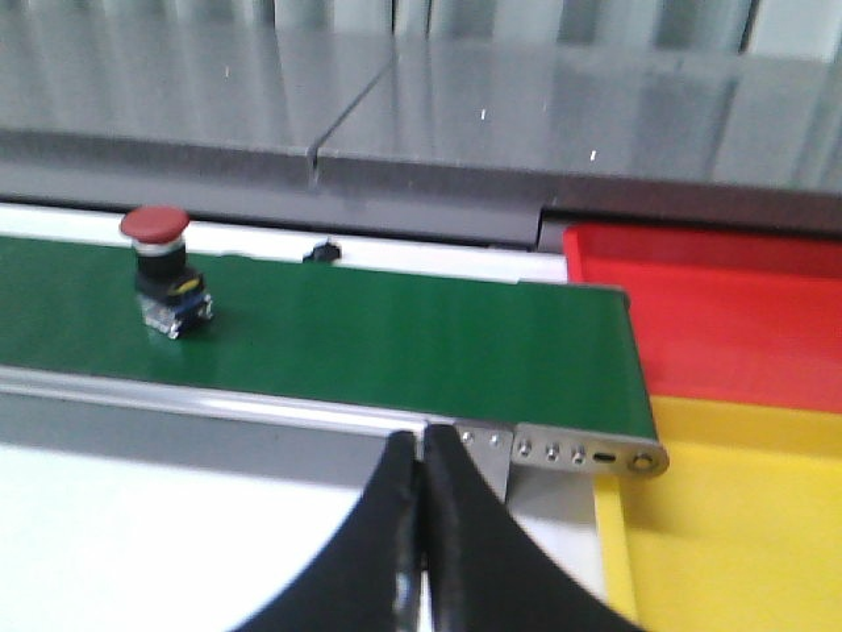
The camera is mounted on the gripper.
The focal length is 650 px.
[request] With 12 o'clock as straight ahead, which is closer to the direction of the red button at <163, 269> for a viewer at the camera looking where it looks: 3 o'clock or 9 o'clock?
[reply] 9 o'clock.
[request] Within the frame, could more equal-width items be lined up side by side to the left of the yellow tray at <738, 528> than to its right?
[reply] Yes.
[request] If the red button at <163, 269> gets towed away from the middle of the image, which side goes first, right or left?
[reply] Left.
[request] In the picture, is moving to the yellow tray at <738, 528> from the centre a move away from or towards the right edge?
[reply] Towards.
